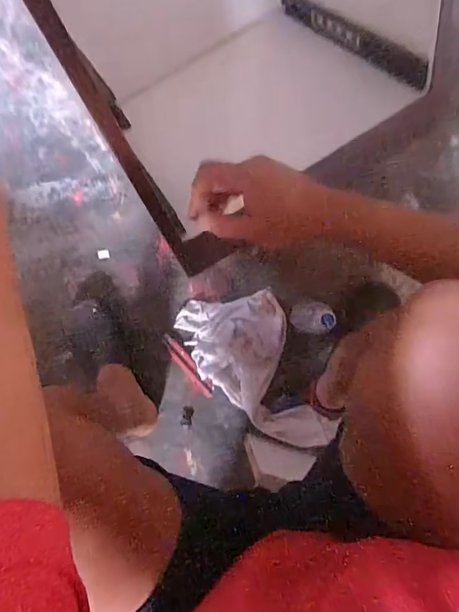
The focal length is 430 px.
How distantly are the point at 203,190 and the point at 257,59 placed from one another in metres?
0.42

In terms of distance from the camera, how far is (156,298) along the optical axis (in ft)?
2.86

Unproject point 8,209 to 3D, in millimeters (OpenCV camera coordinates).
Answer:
(-430, -186, 836)

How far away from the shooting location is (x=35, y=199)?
849 mm

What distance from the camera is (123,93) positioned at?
0.76 m

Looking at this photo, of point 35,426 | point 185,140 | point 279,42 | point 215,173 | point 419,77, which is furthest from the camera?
point 185,140

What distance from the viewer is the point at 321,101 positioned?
0.73m

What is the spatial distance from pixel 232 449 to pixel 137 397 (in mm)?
226

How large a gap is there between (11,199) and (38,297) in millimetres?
196

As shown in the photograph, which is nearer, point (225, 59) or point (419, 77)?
point (419, 77)

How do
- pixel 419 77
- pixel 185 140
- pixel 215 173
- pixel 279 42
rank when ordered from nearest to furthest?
pixel 215 173 → pixel 419 77 → pixel 279 42 → pixel 185 140

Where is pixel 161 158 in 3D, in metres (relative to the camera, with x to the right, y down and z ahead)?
(-0.124, -0.268, 0.797)

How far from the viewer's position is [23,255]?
83.7 centimetres

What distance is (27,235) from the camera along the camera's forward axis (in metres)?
0.85

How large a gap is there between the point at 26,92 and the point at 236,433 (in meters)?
0.80

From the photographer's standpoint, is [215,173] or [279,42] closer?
[215,173]

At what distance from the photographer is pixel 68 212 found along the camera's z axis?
33.90 inches

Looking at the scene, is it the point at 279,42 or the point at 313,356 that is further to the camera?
the point at 313,356

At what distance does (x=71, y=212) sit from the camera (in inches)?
33.94

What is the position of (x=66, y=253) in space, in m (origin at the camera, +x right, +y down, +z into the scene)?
(-0.326, -0.104, 0.859)

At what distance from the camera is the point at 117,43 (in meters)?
0.74

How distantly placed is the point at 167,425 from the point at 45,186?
0.54 m

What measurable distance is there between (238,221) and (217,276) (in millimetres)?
429
